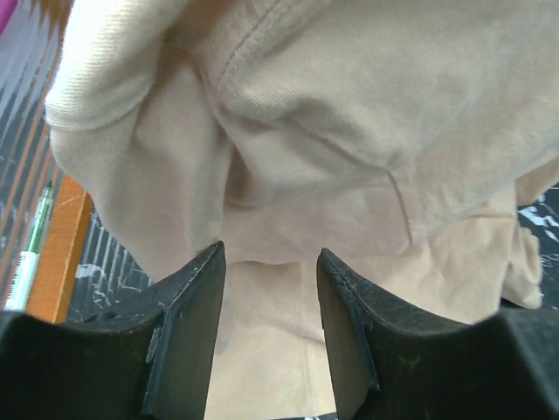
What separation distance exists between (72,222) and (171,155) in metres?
0.133

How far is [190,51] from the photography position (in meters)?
0.089

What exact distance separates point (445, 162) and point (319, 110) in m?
0.099

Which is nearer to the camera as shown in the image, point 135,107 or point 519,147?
point 135,107

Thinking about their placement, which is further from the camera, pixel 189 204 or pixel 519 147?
pixel 519 147

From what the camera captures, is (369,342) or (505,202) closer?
(369,342)

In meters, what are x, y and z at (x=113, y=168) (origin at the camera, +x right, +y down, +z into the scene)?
(-0.048, -0.013, 0.103)

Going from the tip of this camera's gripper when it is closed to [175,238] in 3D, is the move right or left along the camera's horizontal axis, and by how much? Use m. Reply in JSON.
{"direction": "left", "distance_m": 0.039}

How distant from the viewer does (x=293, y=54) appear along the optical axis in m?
0.087

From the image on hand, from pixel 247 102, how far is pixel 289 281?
0.283 m

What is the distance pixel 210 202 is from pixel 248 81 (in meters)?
0.050

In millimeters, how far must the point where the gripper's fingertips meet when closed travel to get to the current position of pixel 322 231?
66

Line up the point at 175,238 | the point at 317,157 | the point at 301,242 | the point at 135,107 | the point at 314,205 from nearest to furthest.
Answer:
the point at 135,107 < the point at 317,157 < the point at 175,238 < the point at 314,205 < the point at 301,242

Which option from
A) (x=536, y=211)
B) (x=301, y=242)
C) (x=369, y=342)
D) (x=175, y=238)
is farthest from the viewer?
(x=536, y=211)

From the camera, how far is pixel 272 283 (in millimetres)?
352

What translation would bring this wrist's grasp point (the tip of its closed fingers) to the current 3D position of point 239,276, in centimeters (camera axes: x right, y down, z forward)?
(-3.2, 4.8, 20.4)

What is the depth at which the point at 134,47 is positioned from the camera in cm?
7.6

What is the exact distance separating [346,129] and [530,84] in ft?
0.300

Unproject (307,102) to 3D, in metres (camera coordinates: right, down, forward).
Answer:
(0.009, -0.030, 0.094)

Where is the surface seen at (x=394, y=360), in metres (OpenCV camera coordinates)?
(0.019, 0.024, 0.055)

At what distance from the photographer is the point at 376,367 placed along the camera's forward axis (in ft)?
0.212

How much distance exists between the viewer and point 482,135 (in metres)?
0.154

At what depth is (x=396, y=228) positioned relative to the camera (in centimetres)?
19.4

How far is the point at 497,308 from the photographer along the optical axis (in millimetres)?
320

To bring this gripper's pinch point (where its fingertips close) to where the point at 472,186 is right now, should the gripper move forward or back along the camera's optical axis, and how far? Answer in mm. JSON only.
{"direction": "forward", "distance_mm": 20}

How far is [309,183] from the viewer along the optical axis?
0.408ft
